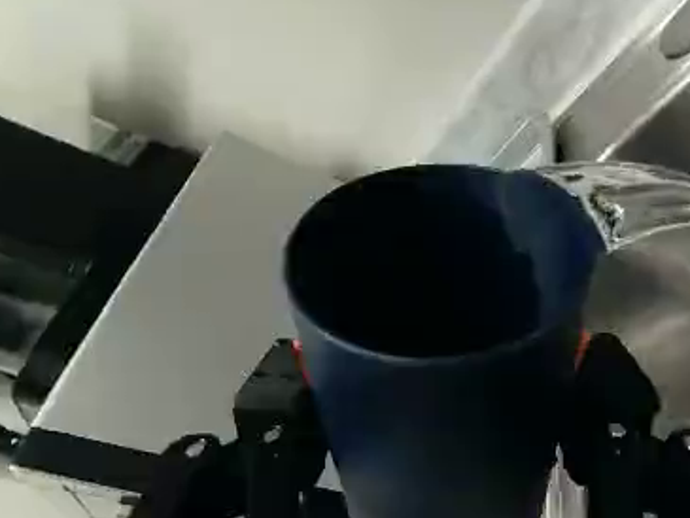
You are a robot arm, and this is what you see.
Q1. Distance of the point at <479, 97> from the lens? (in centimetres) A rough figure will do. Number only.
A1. 49

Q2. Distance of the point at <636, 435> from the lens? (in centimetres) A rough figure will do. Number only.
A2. 11

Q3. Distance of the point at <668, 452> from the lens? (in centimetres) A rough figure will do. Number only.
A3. 11

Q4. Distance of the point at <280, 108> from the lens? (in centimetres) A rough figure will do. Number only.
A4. 61

